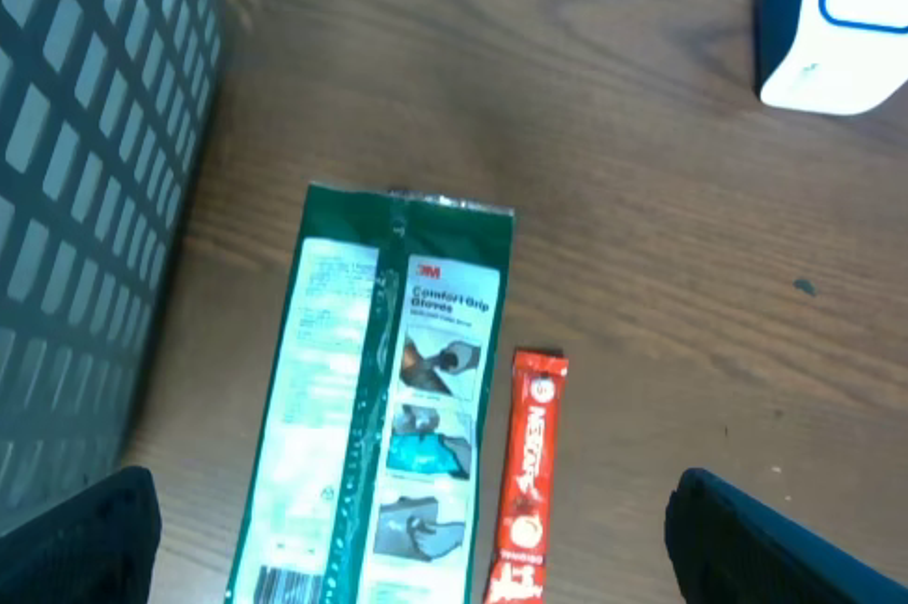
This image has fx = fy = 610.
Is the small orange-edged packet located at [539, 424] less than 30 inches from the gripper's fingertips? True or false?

true

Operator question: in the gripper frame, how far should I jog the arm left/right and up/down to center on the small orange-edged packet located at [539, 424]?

right: 8.0 centimeters and down: 16.4 centimeters

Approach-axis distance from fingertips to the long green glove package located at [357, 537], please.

about 17.3 centimeters

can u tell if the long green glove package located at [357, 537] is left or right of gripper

left

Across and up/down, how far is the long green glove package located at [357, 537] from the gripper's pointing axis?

left: 2.9 centimeters and down: 20.5 centimeters

